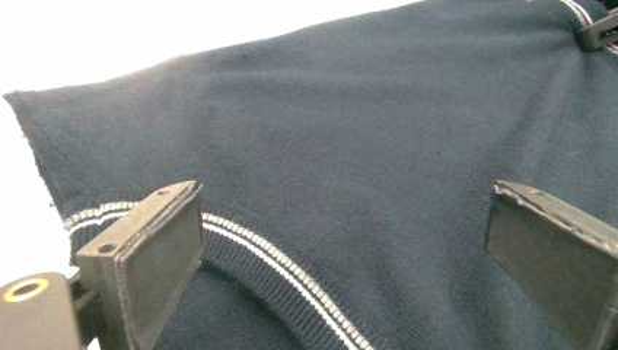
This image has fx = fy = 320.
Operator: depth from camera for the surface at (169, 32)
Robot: Depth: 254 mm.
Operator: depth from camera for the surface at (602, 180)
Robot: Depth: 217 mm.
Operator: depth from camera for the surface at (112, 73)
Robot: Depth: 213 mm.
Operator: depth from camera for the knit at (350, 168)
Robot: Depth: 184 mm.
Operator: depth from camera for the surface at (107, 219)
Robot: Depth: 132 mm.
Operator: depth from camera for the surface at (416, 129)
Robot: Depth: 214 mm.
